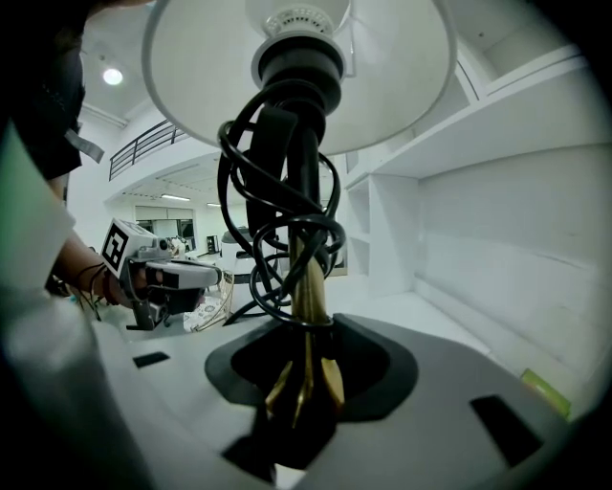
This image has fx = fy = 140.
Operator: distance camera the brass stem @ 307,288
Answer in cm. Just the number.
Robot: 8.2
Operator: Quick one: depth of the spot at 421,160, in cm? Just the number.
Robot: 30.6
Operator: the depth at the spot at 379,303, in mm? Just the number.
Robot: 505
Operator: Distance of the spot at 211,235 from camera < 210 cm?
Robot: no
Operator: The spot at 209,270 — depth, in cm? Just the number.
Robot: 16.4
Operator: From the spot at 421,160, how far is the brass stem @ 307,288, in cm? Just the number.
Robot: 46.3
